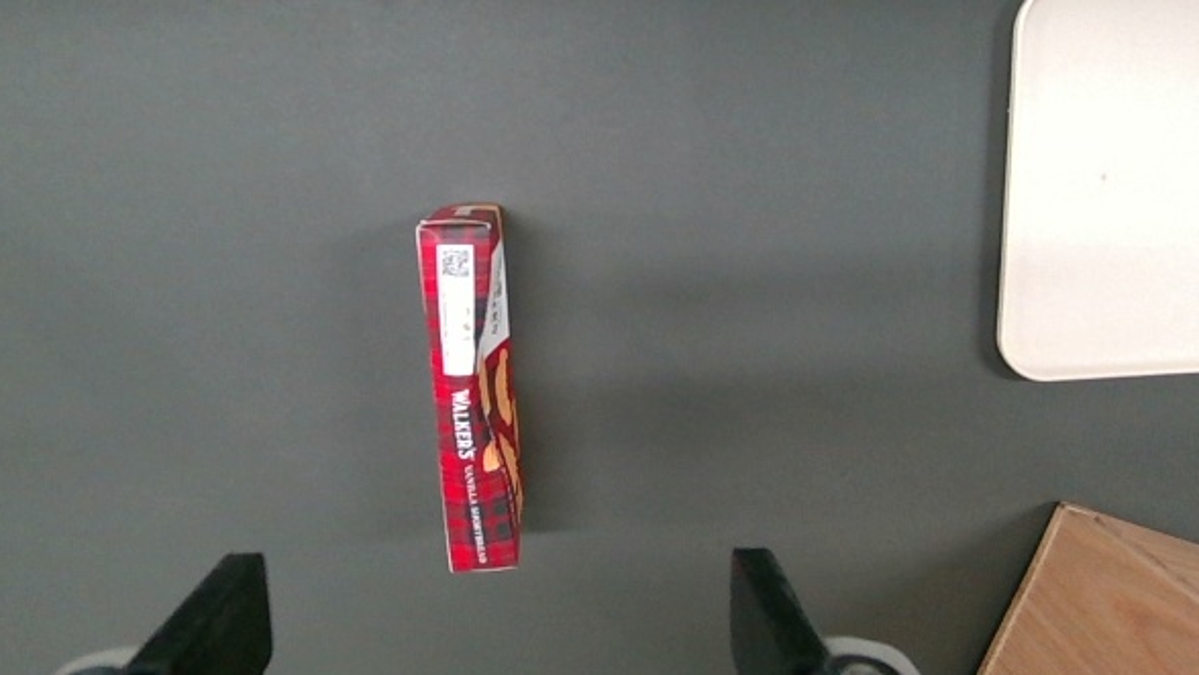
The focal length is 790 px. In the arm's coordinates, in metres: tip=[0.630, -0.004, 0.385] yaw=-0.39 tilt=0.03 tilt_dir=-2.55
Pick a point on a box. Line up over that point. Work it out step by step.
Box: at (470, 394)
Going straight down, the gripper lands at: (541, 272)
Offset right in the picture ≈ -0.037 m
Offset up in the picture ≈ -0.052 m
Picture right, in the arm's axes = (cos(yaw), sin(yaw)) = (cos(-0.39), sin(-0.39)) = (0.925, -0.380)
Picture up, in the arm's axes = (-sin(yaw), cos(yaw)) = (0.380, 0.925)
Move = offset right · picture right + offset up · picture up = -0.037 · (0.925, -0.380) + (-0.052) · (0.380, 0.925) = (-0.054, -0.034) m
Goal = tip + move = (0.630, -0.004) + (-0.054, -0.034) = (0.576, -0.038) m
Distance to move = √((-0.054)² + (-0.034)²) = 0.064 m
Lined up already (within 0.02 m)? 0.064 ≥ 0.02, so no
